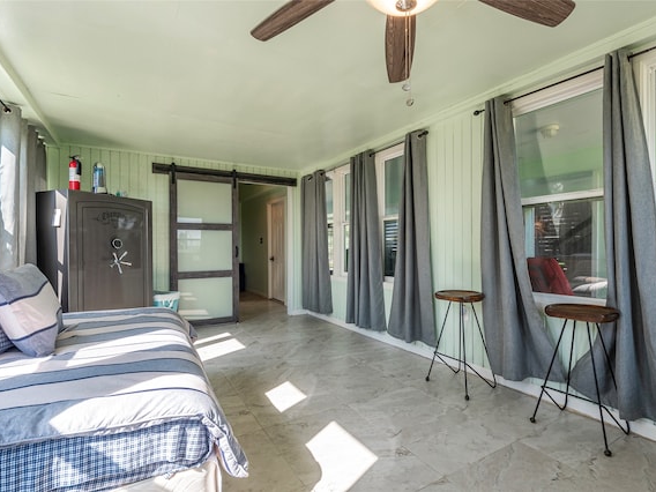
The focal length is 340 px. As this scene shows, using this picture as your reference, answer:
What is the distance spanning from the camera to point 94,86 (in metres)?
2.83

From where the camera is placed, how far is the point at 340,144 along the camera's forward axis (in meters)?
4.48

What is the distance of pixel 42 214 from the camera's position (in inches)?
135

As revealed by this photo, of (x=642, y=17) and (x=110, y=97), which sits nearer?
(x=642, y=17)

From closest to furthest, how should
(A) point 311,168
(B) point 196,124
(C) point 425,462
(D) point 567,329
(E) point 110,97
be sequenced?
(C) point 425,462 < (D) point 567,329 < (E) point 110,97 < (B) point 196,124 < (A) point 311,168

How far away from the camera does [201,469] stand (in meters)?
1.19

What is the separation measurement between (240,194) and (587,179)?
727 cm

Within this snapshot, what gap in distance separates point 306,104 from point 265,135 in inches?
41.1

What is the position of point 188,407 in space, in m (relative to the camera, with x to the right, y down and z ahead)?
(-0.47, 0.54, 1.16)

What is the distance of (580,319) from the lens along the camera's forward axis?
76.4 inches

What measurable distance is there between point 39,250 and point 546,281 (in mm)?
4635

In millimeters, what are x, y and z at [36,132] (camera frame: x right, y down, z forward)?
(-2919, -1142, 3498)

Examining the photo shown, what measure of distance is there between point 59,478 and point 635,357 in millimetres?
2801

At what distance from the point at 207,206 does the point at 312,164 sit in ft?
5.81

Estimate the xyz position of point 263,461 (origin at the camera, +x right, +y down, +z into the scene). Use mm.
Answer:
(-347, 1176, 1867)

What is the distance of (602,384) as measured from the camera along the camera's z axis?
2145 millimetres

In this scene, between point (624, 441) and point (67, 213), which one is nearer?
point (624, 441)

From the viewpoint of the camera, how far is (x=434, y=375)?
3.04m

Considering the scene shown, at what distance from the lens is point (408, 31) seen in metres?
1.60

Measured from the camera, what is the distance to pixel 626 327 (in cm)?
195

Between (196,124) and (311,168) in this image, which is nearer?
(196,124)

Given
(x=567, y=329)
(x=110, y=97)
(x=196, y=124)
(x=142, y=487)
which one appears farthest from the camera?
(x=196, y=124)

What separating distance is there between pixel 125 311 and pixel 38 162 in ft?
7.74
